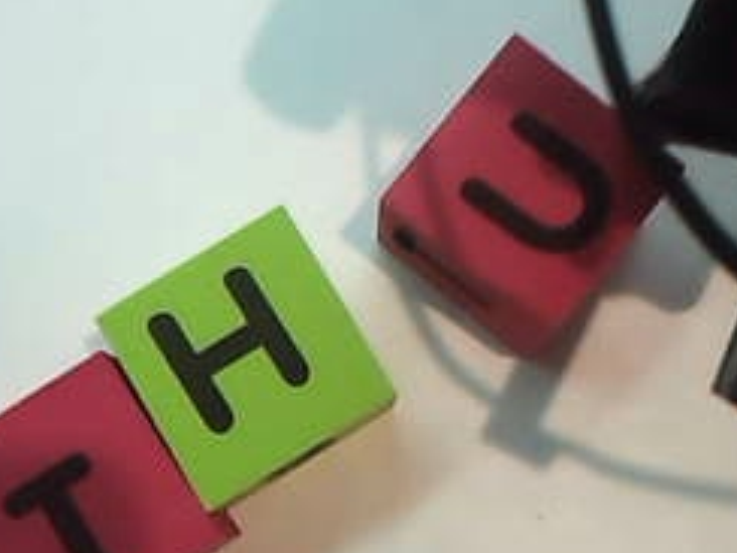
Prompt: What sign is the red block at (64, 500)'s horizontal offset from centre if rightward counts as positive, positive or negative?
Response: Negative

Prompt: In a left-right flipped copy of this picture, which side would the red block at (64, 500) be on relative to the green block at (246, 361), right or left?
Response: Right

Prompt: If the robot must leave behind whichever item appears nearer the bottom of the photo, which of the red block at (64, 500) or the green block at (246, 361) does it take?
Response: The green block

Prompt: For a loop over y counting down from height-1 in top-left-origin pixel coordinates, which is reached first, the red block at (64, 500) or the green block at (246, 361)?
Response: The red block

